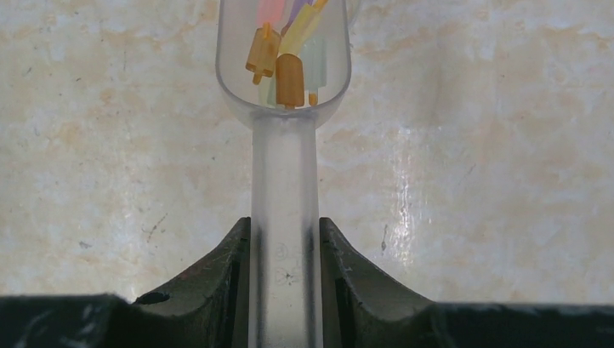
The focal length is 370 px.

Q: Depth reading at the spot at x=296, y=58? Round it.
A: Estimated at 14 centimeters.
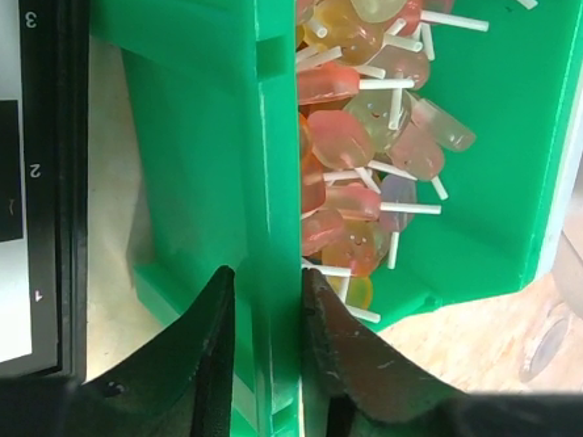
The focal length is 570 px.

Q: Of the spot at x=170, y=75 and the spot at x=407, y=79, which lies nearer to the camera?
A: The spot at x=170, y=75, it seems.
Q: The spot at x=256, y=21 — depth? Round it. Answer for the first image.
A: Maybe 14 centimeters.
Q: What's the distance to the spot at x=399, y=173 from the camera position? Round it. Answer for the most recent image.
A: Estimated at 21 centimeters.
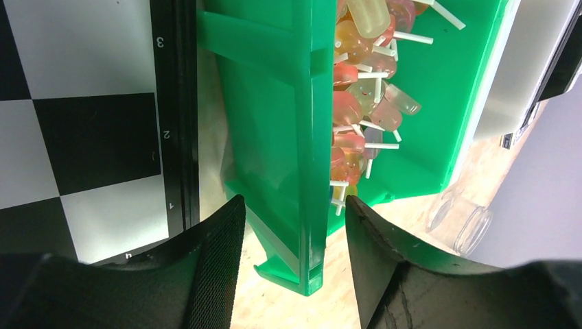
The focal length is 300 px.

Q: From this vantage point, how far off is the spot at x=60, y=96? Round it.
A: That's 9 centimeters.
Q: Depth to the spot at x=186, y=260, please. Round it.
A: Roughly 7 centimeters.
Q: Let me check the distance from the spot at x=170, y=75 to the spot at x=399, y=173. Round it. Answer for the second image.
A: They're about 10 centimeters apart.
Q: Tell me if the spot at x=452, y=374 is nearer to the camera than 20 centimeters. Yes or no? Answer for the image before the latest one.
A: no
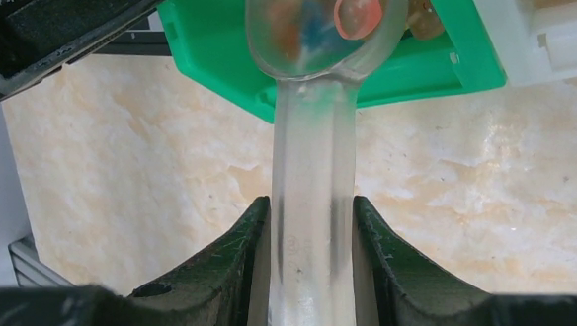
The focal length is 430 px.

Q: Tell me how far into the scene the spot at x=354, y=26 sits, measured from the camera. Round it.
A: 13 centimeters from the camera.
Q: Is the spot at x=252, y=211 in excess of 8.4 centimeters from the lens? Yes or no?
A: yes
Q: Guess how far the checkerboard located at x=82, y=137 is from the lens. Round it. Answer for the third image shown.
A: I'd estimate 10 centimeters.
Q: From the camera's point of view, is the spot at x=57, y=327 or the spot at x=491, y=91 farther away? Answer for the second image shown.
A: The spot at x=491, y=91, by depth.
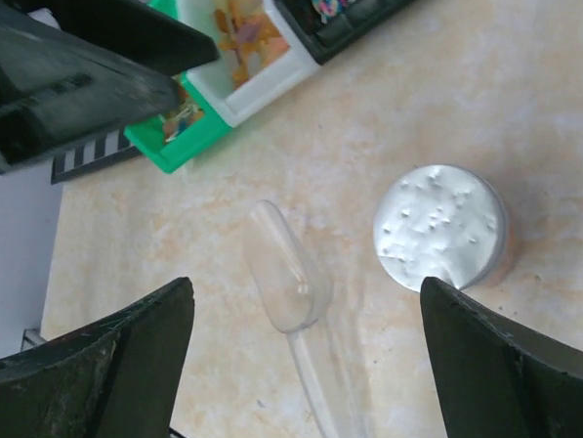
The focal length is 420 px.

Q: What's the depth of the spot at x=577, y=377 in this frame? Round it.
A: About 6 centimeters.
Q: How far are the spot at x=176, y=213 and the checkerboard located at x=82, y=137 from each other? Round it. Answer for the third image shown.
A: Roughly 5 centimeters.
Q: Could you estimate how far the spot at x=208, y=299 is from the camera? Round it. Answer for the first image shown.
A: About 7 centimeters from the camera.
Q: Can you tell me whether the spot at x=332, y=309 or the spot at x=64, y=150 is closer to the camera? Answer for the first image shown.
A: It's the spot at x=332, y=309.
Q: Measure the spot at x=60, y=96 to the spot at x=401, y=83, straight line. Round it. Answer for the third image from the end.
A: Close to 17 centimeters.
